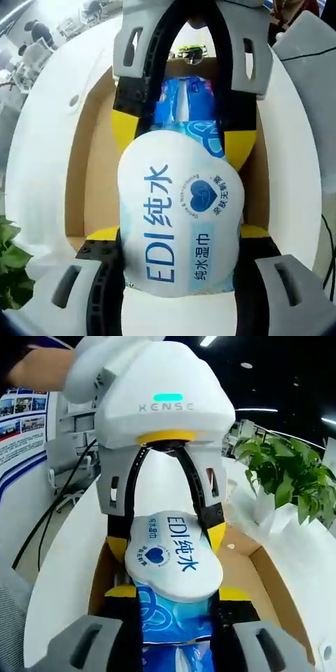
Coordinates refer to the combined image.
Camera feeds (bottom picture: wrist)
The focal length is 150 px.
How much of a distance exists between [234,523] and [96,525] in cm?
40.0

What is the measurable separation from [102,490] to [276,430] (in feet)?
21.765

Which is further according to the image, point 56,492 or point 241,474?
point 56,492

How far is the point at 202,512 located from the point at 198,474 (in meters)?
0.034

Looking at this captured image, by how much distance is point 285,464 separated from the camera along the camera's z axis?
287 mm

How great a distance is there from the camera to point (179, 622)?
0.070 m

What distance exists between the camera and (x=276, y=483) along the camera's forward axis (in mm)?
316

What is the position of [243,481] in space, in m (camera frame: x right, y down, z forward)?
(0.456, -0.147, 0.814)

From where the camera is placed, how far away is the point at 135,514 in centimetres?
41.6

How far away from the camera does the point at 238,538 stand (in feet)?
0.813

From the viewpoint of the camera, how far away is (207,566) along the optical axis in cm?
9.6

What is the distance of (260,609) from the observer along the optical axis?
0.543 feet

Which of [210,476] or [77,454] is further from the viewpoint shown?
[77,454]

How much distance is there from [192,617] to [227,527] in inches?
7.24

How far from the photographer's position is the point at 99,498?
12.0 cm

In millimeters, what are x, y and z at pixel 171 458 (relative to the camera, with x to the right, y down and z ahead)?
(25, -342, 1062)

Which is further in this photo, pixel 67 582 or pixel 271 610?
pixel 67 582
